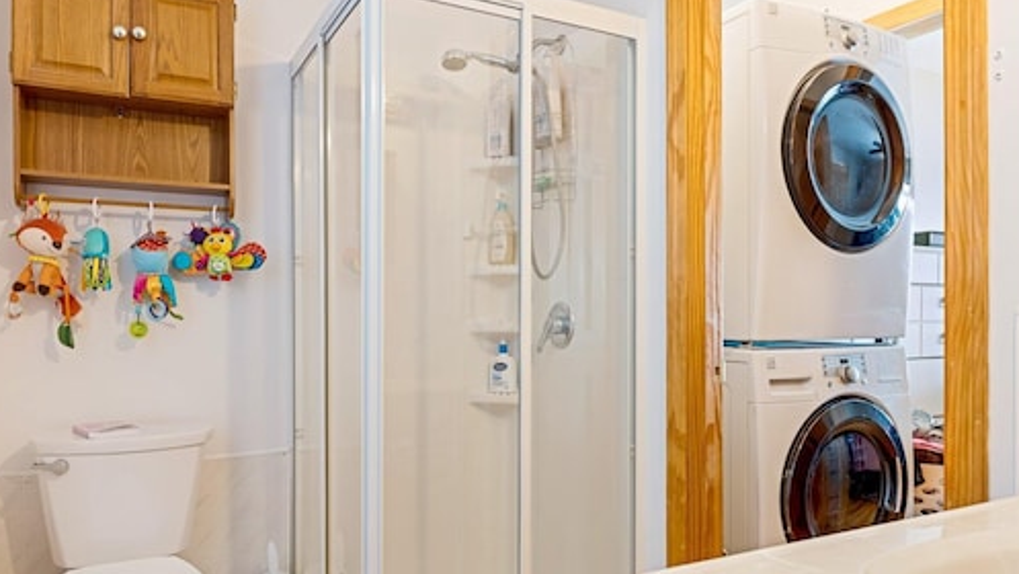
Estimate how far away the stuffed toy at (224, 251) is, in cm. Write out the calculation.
Opposite edges: (171, 257), (267, 256)
Physical size ~ 30.4 cm
Size in the image = sqrt((267 - 171)**2 + (257 - 256)**2) = 96 px
Focal length ~ 710 px
Depth = focal length * physical size / size in the image = 710 * 30.4 / 96 = 224.8 cm
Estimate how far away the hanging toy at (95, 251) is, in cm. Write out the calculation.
Opposite edges: (94, 199), (96, 292)
Physical size ~ 27.4 cm
Size in the image = sqrt((96 - 94)**2 + (292 - 199)**2) = 93 px
Depth = focal length * physical size / size in the image = 710 * 27.4 / 93 = 209.2 cm
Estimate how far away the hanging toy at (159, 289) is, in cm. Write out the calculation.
Opposite edges: (148, 228), (147, 333)
Physical size ~ 32.2 cm
Size in the image = sqrt((148 - 147)**2 + (333 - 228)**2) = 105 px
Depth = focal length * physical size / size in the image = 710 * 32.2 / 105 = 217.7 cm
